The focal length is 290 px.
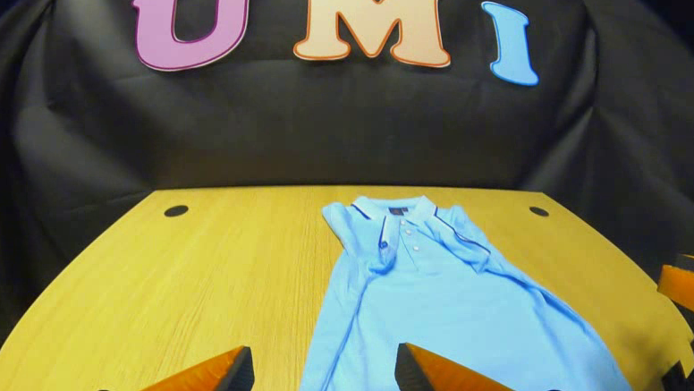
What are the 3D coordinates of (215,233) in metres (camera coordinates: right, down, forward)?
(-0.220, 0.067, 0.441)

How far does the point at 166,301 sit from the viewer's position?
27.6cm

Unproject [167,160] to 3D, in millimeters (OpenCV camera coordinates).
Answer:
(-416, -108, 574)

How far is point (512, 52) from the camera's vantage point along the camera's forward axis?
538mm

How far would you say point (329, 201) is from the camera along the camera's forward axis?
1.882 feet

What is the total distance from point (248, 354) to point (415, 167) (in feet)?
1.98

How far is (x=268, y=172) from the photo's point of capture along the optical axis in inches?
24.75

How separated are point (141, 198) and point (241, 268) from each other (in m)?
0.47

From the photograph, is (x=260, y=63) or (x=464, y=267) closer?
(x=464, y=267)

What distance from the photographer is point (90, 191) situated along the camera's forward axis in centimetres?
51.6

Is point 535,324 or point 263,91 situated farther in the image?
point 263,91

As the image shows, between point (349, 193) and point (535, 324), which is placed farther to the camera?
point (349, 193)

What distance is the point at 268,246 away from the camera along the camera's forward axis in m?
0.41

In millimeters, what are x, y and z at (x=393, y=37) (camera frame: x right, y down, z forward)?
(104, -385, 515)

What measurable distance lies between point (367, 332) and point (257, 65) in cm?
55.9

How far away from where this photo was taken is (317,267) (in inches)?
14.35

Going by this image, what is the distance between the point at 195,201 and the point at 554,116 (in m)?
0.95

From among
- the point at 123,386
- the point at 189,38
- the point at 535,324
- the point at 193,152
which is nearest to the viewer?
the point at 123,386

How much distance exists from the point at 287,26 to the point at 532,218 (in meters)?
0.69

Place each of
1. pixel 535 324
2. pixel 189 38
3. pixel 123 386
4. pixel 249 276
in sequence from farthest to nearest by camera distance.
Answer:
pixel 189 38 > pixel 249 276 > pixel 535 324 > pixel 123 386

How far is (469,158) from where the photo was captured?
65.6 cm

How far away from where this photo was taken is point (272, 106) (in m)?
0.55

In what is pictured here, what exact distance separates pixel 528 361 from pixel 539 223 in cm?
41.2
